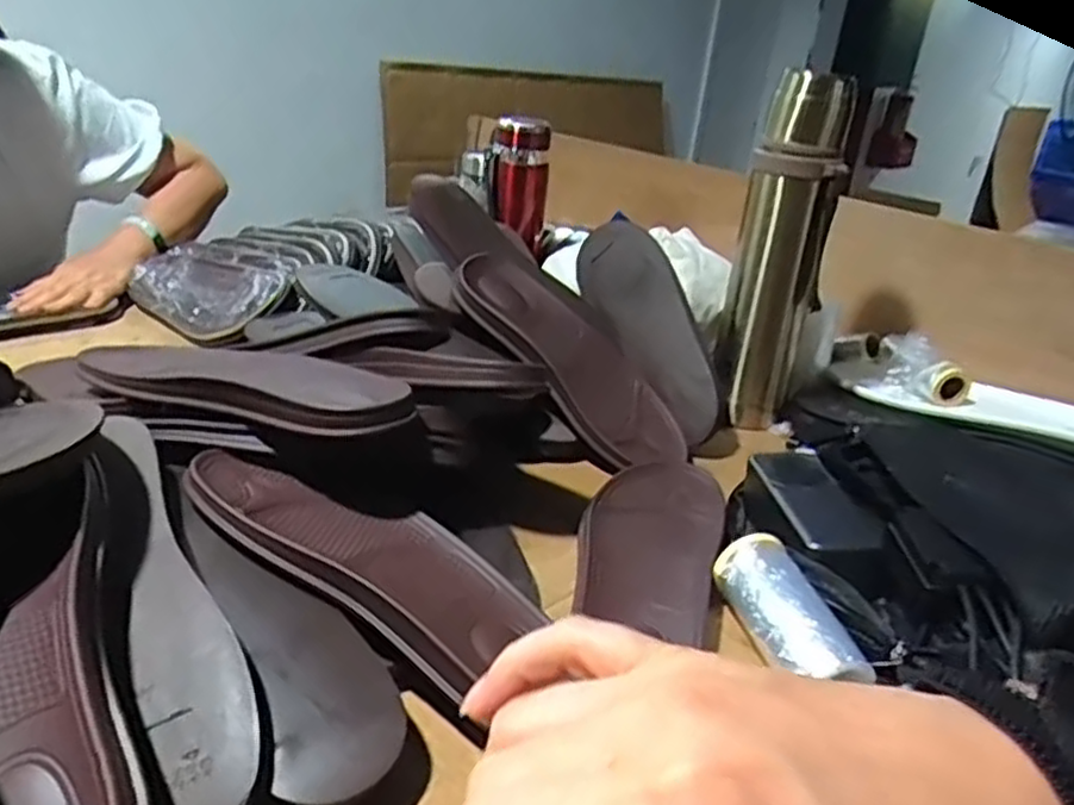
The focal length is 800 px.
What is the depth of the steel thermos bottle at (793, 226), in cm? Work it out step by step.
Edge pixels: (821, 73), (741, 430)
Physical span ≈ 33.8 cm
Span in the image = √((821 - 741)² + (430 - 73)²) = 366 px
Depth = focal length · physical span / span in the image = 800 · 33.8 / 366 = 73.9 cm
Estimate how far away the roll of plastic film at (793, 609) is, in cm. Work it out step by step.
Edge pixels: (747, 535), (857, 682)
Physical span ≈ 11.0 cm
Span in the image = √((857 - 747)² + (682 - 535)²) = 184 px
Depth = focal length · physical span / span in the image = 800 · 11.0 / 184 = 47.8 cm
